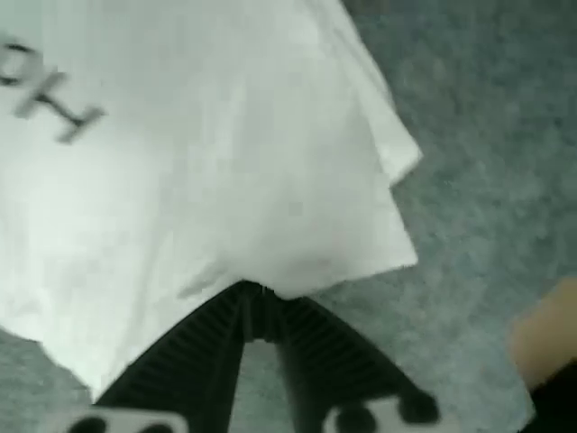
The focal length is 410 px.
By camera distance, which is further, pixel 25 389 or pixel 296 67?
pixel 25 389

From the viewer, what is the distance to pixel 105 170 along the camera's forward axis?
0.525 feet

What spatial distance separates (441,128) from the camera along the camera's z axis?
15.0cm

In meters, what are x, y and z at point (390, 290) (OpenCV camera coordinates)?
(0.047, 0.033, 0.184)

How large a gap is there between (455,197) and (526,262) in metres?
0.047

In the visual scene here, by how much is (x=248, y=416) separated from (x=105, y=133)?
163mm

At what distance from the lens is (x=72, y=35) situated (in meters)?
0.141

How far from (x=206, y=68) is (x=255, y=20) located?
0.024 m

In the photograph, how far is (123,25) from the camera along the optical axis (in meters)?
0.140

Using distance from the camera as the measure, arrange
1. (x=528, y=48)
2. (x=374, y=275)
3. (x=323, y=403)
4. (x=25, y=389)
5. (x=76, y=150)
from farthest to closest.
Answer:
(x=25, y=389), (x=374, y=275), (x=76, y=150), (x=528, y=48), (x=323, y=403)

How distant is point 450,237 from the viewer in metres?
0.171

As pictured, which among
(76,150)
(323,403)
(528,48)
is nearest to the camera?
(323,403)

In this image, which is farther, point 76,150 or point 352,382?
point 76,150

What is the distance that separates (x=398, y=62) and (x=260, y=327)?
0.101 meters

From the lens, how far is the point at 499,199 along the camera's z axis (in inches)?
6.38

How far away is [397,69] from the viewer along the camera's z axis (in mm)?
141

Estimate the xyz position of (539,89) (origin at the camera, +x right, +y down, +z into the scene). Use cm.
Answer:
(8.8, -4.5, 14.3)

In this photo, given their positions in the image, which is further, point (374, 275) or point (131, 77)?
point (374, 275)

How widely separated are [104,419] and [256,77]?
0.115m

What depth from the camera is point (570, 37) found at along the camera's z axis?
135 mm

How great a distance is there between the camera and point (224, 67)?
14.6 centimetres

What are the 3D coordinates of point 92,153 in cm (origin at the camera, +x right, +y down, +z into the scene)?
(-7.5, -2.5, 15.8)

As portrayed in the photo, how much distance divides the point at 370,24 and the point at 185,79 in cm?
6.7
